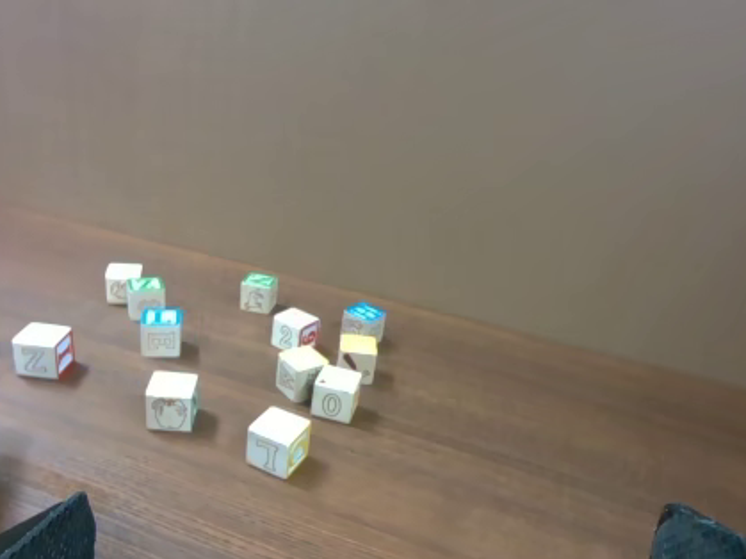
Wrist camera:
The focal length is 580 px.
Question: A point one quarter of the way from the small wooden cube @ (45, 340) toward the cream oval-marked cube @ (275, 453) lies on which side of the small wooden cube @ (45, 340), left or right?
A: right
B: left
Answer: A

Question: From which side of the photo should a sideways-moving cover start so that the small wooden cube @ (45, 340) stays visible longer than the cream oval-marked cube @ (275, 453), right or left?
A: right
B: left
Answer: A

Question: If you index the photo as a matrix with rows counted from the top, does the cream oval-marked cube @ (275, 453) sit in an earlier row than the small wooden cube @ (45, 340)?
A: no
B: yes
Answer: A

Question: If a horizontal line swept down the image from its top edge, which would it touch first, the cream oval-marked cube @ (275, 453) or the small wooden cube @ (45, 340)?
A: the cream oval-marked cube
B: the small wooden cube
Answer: B

